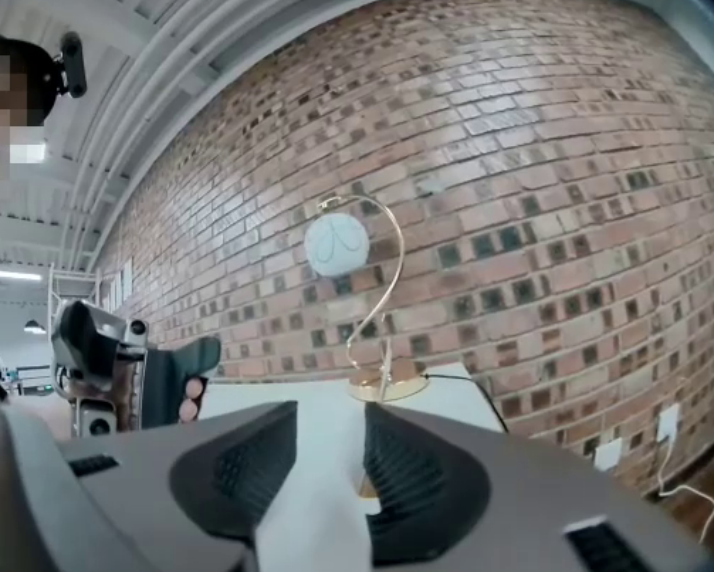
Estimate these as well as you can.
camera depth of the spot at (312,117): 63.1 centimeters
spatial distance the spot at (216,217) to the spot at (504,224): 96.8 centimeters
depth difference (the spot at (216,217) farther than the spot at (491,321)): 31.1 centimeters
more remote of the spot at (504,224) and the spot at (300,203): the spot at (300,203)
